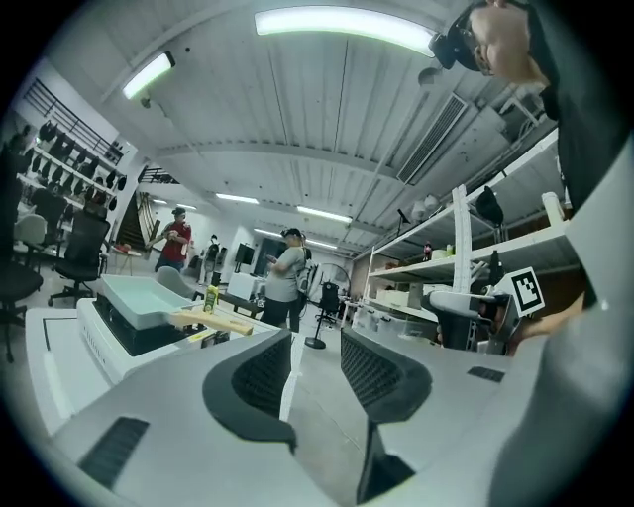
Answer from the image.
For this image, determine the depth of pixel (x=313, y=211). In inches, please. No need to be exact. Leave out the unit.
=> 126
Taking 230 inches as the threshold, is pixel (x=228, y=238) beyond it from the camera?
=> No
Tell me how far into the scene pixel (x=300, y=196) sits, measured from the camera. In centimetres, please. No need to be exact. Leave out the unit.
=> 346
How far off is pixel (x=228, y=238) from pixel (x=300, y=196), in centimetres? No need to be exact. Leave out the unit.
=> 282
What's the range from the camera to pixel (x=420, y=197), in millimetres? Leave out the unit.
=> 2299
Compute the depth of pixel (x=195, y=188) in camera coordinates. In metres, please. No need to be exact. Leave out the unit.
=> 3.51
